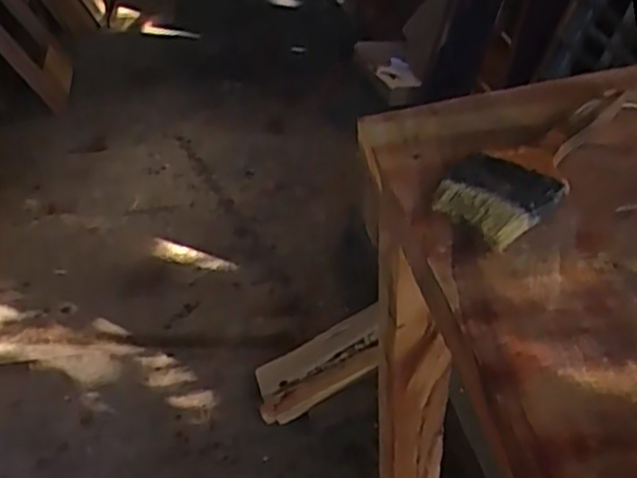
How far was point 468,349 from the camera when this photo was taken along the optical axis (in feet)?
0.951

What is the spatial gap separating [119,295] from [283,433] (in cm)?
65.9

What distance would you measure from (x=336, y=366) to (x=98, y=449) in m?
0.484

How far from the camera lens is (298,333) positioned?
1.507 m

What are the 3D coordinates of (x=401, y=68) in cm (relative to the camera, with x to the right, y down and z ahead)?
(30.3, -62.4, 245.5)

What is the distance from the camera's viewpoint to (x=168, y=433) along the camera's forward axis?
4.279 feet

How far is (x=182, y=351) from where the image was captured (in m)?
1.503

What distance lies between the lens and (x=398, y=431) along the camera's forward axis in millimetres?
542

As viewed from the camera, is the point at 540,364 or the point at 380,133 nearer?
the point at 540,364

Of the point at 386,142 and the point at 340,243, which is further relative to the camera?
the point at 340,243

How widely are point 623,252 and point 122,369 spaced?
1.310 m

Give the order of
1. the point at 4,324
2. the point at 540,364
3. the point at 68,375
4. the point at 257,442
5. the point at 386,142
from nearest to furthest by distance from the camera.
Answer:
the point at 540,364
the point at 386,142
the point at 257,442
the point at 68,375
the point at 4,324

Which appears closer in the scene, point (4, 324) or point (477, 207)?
point (477, 207)

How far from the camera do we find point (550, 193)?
0.344 m

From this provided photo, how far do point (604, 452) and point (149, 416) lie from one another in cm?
121.6

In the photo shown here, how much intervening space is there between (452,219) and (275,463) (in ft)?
3.384

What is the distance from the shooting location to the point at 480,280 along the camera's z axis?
0.318m

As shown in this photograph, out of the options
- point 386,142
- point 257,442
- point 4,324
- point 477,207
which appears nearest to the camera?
point 477,207

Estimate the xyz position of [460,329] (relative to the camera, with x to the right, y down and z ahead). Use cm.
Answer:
(6.3, 4.0, 29.6)

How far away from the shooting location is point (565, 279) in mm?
314

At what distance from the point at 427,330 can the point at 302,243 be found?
1.336 metres

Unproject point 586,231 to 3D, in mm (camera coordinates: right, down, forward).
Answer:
(136, -4, 340)

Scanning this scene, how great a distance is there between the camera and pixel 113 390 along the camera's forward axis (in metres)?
1.397
